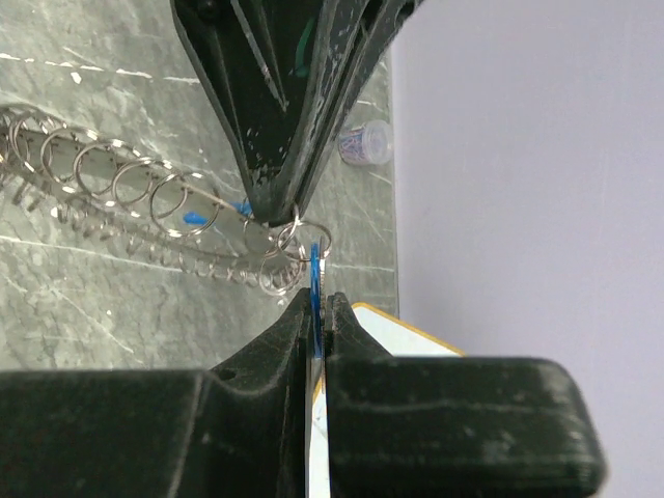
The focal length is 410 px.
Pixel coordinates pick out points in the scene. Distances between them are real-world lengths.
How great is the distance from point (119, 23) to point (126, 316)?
263 mm

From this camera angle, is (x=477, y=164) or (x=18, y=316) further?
(x=477, y=164)

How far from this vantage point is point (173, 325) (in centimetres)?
41.5

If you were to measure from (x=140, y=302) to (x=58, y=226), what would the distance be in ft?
0.322

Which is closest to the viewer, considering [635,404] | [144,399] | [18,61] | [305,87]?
[144,399]

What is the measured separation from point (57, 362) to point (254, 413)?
14.99 inches

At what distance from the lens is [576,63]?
19.80 inches

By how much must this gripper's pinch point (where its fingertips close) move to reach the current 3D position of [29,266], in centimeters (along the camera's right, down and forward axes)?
(-24.3, -0.1, 17.0)

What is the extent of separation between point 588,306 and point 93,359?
0.582 meters

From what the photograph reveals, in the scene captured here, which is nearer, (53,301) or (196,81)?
(53,301)

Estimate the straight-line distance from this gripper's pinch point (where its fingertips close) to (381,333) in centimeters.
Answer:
46.1

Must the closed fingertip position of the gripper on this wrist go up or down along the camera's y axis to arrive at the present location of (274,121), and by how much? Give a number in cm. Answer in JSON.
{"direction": "up", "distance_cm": 5.6}

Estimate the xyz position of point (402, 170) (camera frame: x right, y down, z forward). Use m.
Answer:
(0.107, -0.129, 0.700)

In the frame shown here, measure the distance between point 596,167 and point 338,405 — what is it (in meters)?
0.587

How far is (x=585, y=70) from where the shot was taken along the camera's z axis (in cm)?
49.8

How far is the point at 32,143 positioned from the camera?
0.309 meters

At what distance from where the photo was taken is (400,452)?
0.030m

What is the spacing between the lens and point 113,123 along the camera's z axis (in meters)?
0.356

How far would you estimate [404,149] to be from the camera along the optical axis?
69.1cm

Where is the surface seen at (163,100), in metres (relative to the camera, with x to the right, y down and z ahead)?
(-0.169, -0.140, 0.388)

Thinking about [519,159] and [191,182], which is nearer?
[191,182]

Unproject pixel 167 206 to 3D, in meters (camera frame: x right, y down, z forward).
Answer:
(-0.168, -0.038, 0.397)

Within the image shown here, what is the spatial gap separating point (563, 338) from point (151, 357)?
52.9 cm

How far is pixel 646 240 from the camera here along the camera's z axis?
0.486 metres

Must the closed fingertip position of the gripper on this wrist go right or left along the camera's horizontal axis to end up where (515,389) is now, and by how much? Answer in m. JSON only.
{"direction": "right", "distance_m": 0.017}

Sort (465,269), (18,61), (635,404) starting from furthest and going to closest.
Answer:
(465,269) > (635,404) > (18,61)

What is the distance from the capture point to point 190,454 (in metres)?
0.029
